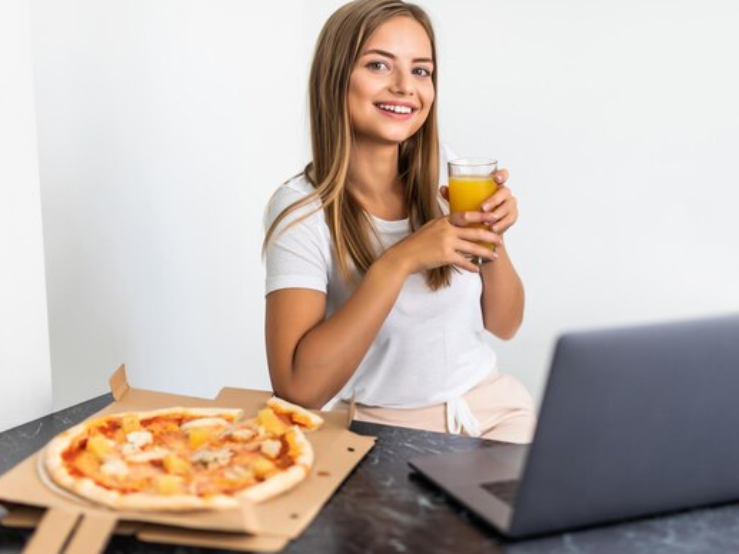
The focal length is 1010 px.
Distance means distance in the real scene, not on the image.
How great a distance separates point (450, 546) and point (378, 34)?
100cm

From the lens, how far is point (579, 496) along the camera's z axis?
1025mm

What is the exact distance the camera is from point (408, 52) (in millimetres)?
1766

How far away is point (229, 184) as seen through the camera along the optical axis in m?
2.74

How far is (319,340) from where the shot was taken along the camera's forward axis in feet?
5.14

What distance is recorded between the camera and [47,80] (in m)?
2.19

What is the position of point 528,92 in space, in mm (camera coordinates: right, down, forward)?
(406, -474, 2576)

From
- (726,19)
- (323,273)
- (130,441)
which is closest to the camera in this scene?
(130,441)

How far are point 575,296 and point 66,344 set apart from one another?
4.18 ft

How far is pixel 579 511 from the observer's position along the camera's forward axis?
3.40 feet

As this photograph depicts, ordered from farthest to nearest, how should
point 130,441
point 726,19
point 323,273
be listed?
point 726,19, point 323,273, point 130,441

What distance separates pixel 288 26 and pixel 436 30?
45 cm

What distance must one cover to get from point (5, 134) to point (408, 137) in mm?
709

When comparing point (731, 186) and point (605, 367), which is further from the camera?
point (731, 186)

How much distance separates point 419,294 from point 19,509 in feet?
2.70

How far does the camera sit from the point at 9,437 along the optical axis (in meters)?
1.44

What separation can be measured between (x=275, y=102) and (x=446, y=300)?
1.26m

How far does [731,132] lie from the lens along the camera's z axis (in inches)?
95.3

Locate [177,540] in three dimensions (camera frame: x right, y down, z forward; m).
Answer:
(-0.20, 0.27, 1.04)

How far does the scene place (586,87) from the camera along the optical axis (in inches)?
99.4

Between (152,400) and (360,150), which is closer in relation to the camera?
(152,400)

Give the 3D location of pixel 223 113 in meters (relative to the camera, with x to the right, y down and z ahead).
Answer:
(-0.39, -0.44, 2.71)
